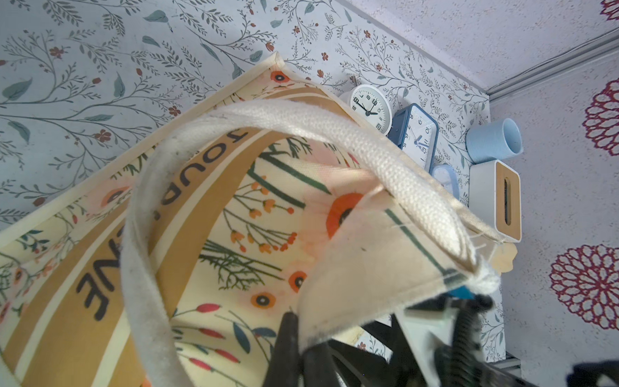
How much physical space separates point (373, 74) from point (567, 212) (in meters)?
0.607

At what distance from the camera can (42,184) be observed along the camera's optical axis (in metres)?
0.253

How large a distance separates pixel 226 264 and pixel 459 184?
0.636m

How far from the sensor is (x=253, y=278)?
136 mm

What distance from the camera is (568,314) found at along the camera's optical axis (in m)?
0.589

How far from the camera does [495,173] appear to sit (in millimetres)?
598

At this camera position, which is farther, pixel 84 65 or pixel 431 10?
pixel 431 10

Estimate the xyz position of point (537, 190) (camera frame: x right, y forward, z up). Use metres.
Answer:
(0.640, 0.677, 0.009)

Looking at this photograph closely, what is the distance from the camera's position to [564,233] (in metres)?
0.617

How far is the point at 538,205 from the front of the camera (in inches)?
26.31

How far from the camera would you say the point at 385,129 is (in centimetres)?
43.2

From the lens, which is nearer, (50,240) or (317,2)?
(50,240)

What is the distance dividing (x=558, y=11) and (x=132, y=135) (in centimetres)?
87.4

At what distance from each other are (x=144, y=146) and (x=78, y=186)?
0.255 feet

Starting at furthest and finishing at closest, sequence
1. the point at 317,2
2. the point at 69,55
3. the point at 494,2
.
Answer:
the point at 494,2 > the point at 317,2 > the point at 69,55

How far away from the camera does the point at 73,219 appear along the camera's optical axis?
0.252m

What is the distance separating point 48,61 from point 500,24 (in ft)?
2.815

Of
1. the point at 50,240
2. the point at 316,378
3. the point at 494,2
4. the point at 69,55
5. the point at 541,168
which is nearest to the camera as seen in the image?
the point at 316,378

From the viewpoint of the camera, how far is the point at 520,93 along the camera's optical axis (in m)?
0.747

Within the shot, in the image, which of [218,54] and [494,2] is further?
[494,2]

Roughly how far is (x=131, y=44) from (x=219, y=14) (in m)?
0.138

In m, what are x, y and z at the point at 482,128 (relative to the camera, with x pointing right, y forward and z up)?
(0.454, 0.626, 0.159)

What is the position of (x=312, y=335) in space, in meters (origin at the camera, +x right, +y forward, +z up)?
(0.001, 0.077, -0.044)
